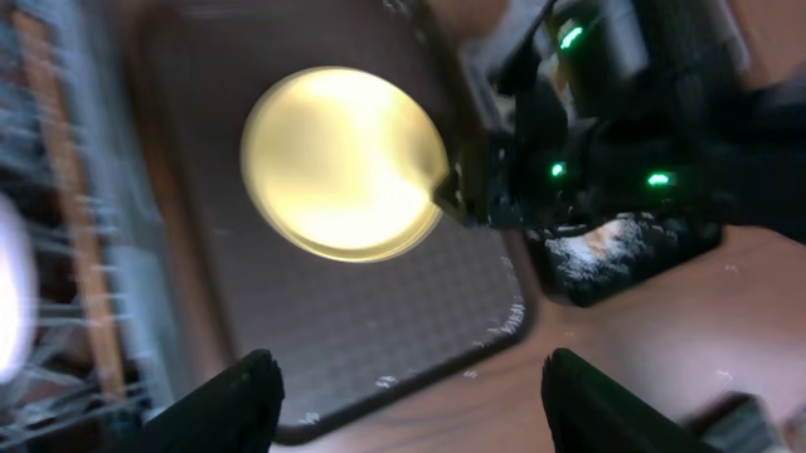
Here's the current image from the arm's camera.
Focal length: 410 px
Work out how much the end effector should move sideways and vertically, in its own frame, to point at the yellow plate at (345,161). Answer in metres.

Move the gripper 0.058 metres left and 0.044 metres down.

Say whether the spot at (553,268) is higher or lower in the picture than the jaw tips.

In the picture, the spot at (553,268) appears higher than the jaw tips.

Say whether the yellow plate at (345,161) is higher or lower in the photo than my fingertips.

In the photo, the yellow plate at (345,161) appears higher than the fingertips.

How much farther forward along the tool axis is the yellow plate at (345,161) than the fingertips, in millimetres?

308 millimetres or so.

